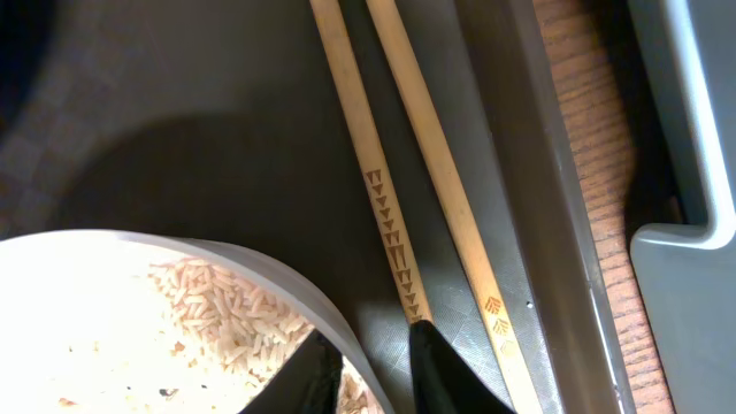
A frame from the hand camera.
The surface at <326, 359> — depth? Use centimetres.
about 8.2 centimetres
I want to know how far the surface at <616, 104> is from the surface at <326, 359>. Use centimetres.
about 10.6 centimetres
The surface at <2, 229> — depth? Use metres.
about 0.117 metres
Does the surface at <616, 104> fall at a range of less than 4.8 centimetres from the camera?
no
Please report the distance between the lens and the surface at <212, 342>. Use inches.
about 4.1 inches
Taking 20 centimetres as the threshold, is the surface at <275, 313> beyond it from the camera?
no
